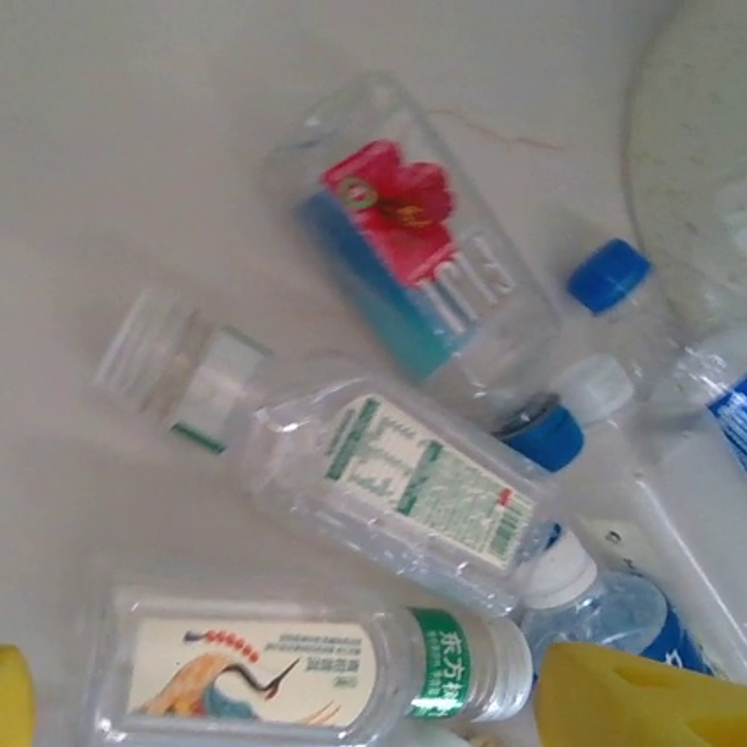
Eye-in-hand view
Prompt: If the gripper drifted off the red-flower bottle at (413, 247) and ended up over the crane-label bottle at (289, 670), which way did it drift, right or left?
Response: Left

Prompt: In a horizontally flipped copy of this image, which side of the crane-label bottle at (289, 670) would the red-flower bottle at (413, 247) be on, right or left?
Response: Left

